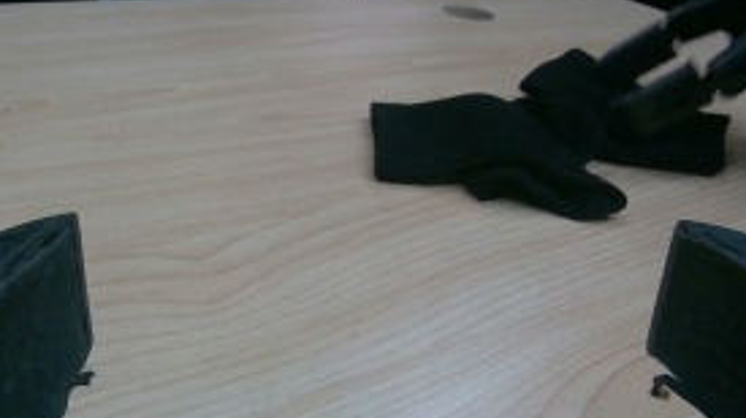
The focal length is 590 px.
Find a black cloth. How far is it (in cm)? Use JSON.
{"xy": [481, 142], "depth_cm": 28.6}
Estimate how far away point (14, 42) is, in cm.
39.9
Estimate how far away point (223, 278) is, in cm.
21.9
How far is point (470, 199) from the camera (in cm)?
28.1
